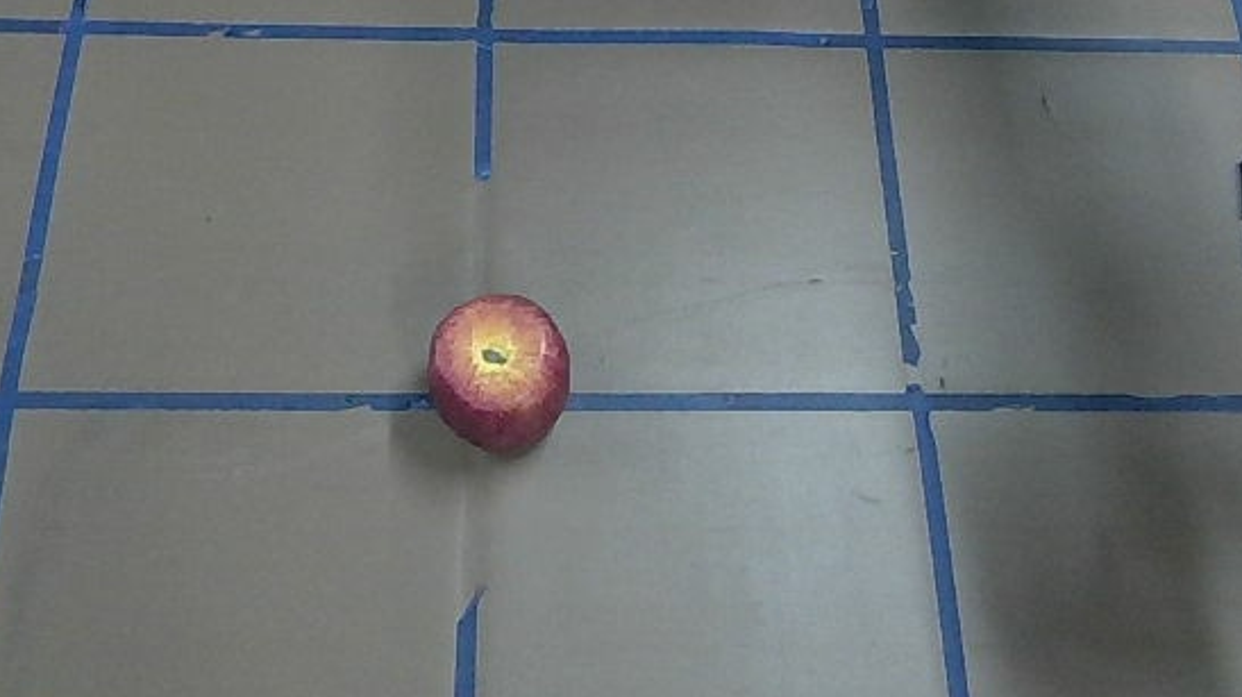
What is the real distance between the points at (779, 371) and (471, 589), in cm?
20.5
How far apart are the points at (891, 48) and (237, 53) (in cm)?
40.1
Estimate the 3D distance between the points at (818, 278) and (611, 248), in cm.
11.9
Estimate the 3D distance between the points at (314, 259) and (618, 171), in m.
0.183
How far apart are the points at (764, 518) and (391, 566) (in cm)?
19.4
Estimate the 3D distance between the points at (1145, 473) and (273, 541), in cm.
46.4
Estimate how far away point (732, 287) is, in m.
0.894
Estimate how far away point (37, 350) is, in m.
0.858
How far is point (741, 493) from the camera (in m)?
0.832
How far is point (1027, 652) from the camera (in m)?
0.800
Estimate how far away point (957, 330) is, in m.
0.890
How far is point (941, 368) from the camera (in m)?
0.871
